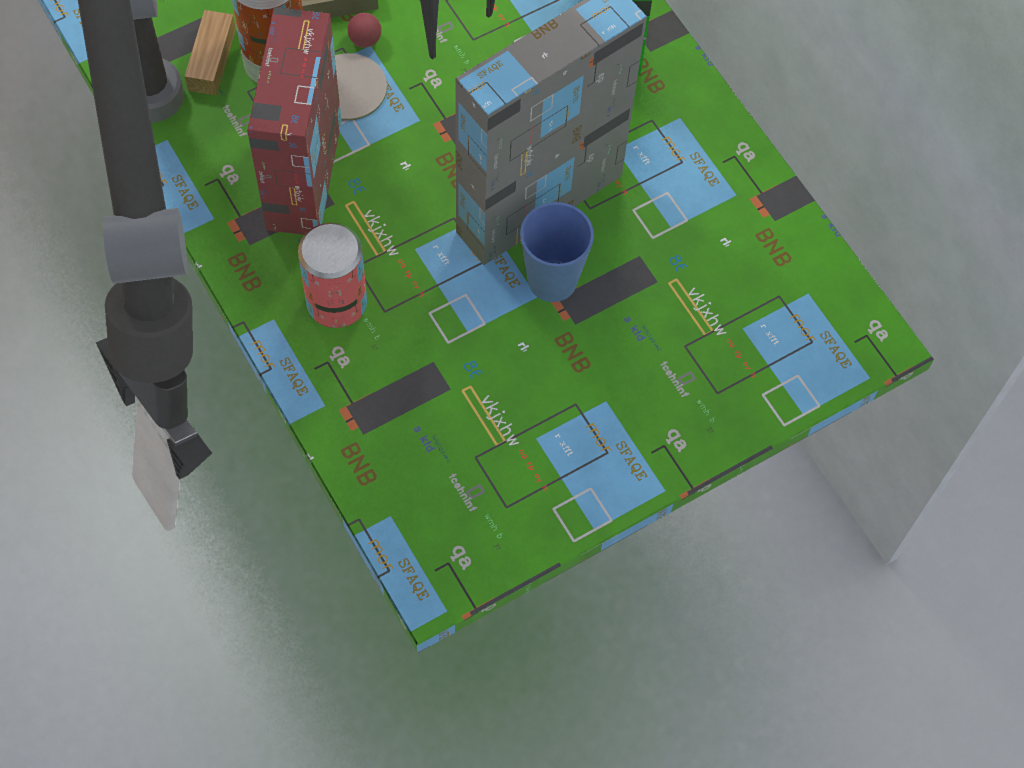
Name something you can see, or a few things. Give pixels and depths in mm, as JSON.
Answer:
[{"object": "coaster", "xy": [359, 85], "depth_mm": 2099}]

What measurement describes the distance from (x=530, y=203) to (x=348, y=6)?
0.369m

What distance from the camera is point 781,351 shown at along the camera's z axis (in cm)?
197.5

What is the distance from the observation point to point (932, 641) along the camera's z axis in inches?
109.38

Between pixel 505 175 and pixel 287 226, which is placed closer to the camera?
pixel 505 175

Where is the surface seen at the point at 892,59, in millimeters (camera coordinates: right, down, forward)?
(439, -375, 2097)

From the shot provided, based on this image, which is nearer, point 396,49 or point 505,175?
point 505,175

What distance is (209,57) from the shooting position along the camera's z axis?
2079 millimetres

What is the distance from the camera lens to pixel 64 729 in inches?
105.72

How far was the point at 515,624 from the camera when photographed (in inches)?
109.12

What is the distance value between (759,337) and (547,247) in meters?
0.252

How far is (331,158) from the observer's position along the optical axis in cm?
203.7

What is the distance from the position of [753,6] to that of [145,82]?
805mm

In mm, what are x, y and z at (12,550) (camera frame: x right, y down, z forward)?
(-770, 257, 2799)

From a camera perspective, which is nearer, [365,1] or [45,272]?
[365,1]

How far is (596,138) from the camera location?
1937 mm

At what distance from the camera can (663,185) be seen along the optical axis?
2.058 meters

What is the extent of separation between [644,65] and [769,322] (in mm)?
358
